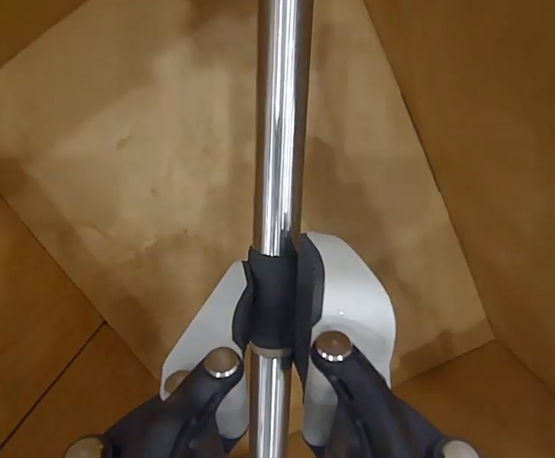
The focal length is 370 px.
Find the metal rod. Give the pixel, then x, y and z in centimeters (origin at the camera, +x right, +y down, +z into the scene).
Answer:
[285,71], at (0.1, -4.4, 10.8)

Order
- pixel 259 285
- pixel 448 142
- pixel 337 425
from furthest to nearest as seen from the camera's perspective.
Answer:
pixel 448 142 > pixel 259 285 > pixel 337 425

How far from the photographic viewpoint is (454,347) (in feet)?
0.810

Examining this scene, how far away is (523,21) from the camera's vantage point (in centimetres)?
9.0

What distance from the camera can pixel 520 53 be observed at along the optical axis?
0.097 metres

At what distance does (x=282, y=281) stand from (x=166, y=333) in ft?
0.490

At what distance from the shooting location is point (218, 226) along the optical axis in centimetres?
21.9

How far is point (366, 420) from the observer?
70 mm

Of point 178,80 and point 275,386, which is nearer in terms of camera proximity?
point 275,386

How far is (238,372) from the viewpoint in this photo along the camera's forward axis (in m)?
0.083

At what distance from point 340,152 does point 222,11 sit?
94 mm

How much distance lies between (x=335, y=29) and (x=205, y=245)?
13.8cm

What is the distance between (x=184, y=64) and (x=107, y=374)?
0.175 m

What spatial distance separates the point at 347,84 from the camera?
0.198 metres

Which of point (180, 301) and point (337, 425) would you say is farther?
point (180, 301)

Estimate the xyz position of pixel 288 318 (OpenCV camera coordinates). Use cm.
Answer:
(0.3, 3.1, 11.9)

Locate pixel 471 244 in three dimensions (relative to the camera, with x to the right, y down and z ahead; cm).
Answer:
(10.9, 1.1, 20.7)

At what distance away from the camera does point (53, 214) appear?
0.692ft
